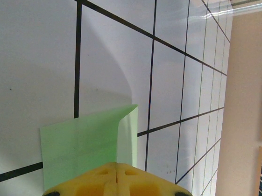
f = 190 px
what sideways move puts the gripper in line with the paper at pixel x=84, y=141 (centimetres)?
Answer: 2 centimetres to the left
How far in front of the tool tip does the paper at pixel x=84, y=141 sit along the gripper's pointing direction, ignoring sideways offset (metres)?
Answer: 0.04 metres
